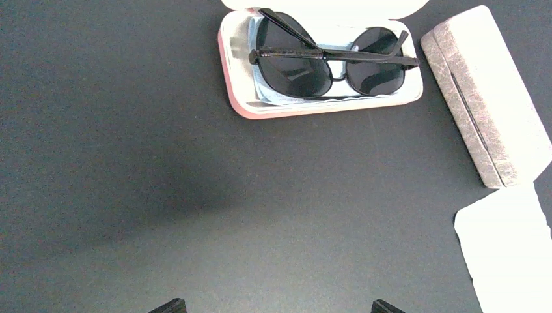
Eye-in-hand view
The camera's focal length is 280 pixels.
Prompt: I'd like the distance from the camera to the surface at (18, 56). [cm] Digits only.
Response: 14.4

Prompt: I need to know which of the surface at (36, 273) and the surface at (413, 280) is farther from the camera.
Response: surface at (413, 280)

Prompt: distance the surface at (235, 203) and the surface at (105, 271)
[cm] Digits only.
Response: 7.6

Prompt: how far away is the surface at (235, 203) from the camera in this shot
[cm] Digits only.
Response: 17.5

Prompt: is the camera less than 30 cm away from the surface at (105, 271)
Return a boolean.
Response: true

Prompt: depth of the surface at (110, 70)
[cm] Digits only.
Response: 15.9

